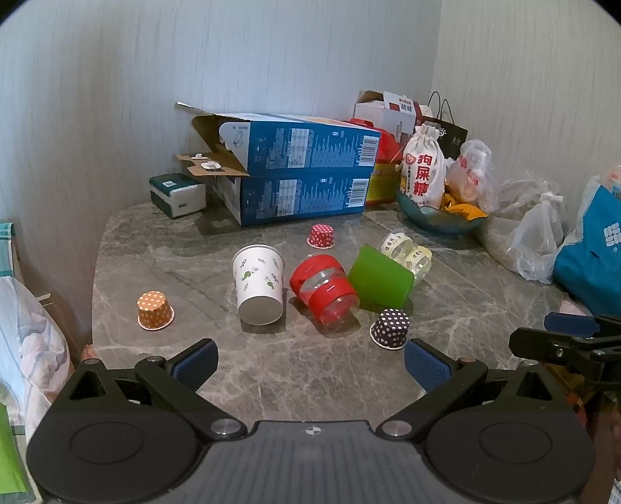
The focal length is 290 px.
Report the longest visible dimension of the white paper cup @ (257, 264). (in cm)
9.9 cm
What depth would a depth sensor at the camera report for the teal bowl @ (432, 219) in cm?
58.4 cm
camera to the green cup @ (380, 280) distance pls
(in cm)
35.9 cm
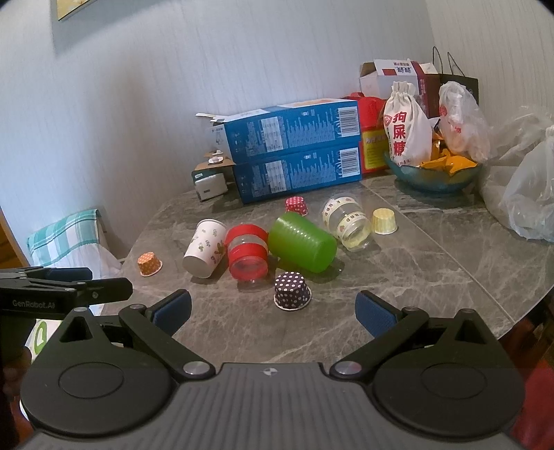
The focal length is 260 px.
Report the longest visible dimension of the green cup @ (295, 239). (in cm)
9.5 cm
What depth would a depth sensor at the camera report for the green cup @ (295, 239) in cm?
34.7 cm
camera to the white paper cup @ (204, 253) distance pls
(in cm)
38.0 cm
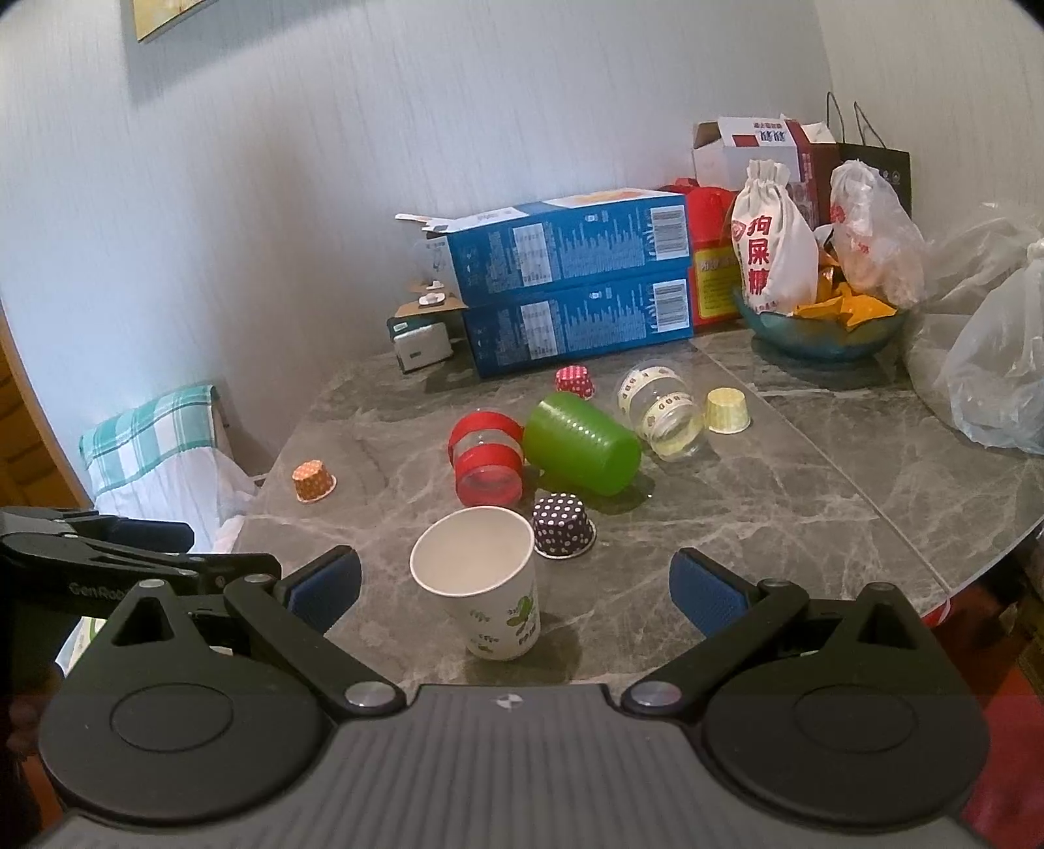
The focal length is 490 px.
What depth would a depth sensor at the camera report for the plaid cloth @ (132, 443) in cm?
79.7 cm
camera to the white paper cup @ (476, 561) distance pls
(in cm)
28.8 cm
